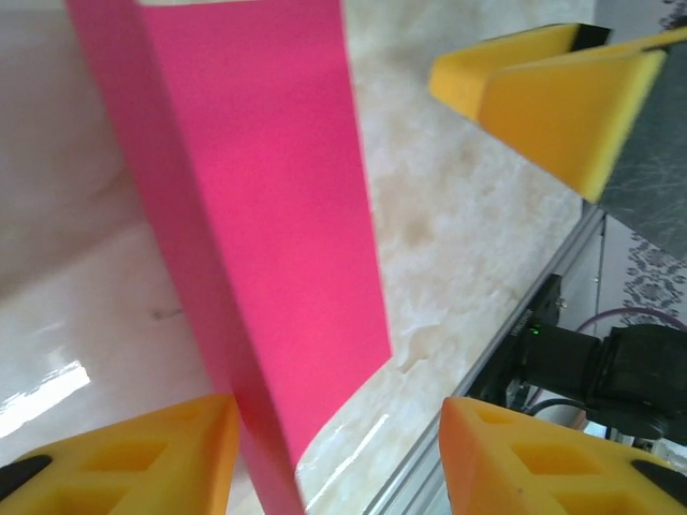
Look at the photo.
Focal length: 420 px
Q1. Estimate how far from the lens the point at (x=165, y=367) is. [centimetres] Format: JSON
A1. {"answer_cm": 14.9}

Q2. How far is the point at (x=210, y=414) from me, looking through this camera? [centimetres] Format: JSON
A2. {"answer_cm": 7.9}

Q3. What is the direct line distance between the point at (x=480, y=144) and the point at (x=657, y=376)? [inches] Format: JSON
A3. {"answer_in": 8.4}

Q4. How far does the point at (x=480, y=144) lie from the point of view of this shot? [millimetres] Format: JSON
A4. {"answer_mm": 290}

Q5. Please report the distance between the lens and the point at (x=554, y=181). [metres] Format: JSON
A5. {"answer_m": 0.421}

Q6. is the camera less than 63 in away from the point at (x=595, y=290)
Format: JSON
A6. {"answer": true}

